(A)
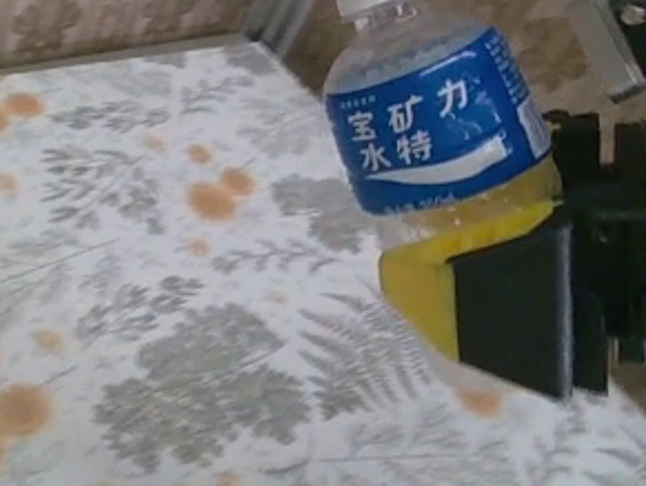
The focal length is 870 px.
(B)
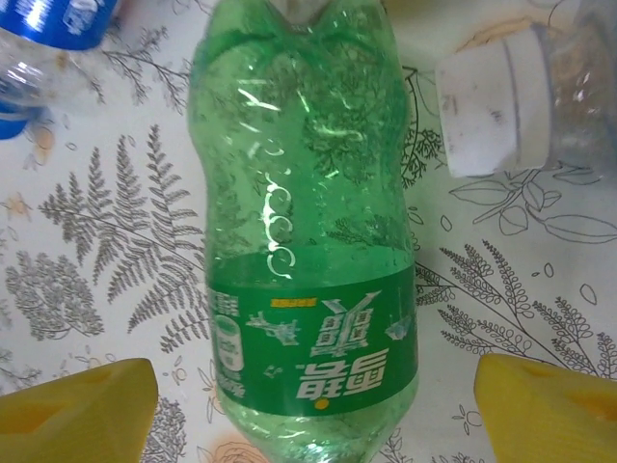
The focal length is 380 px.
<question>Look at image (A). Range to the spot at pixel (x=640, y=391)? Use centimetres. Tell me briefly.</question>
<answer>Depth: 79.6 cm.</answer>
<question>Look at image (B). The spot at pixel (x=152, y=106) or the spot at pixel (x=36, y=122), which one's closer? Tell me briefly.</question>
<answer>Should be the spot at pixel (x=152, y=106).</answer>
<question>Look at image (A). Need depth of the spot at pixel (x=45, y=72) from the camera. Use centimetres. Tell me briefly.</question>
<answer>The spot at pixel (x=45, y=72) sits about 66.9 cm away.</answer>
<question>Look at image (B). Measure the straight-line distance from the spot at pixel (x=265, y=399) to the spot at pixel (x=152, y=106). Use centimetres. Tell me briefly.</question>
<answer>I get 13.5 cm.</answer>
